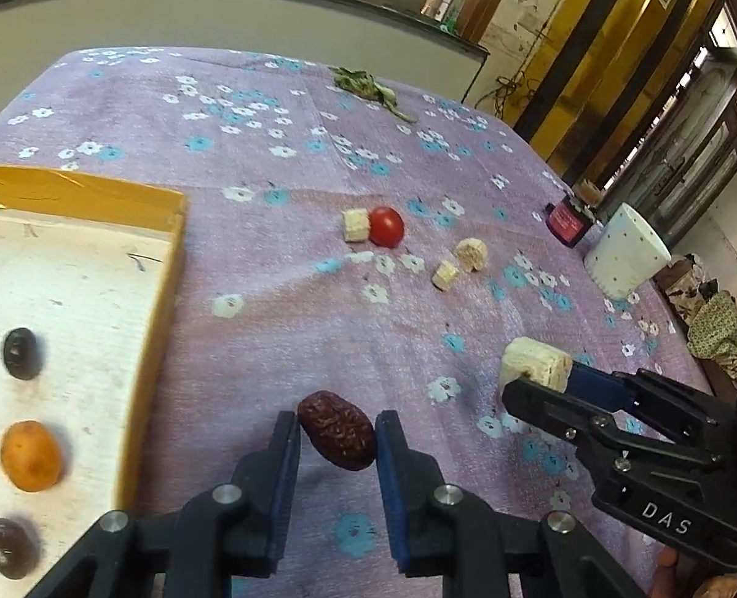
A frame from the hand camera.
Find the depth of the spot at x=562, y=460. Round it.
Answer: 24 centimetres
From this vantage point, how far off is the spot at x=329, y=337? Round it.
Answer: 23 centimetres
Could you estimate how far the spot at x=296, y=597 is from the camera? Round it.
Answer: 13 centimetres
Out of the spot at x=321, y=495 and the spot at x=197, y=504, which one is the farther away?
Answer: The spot at x=321, y=495
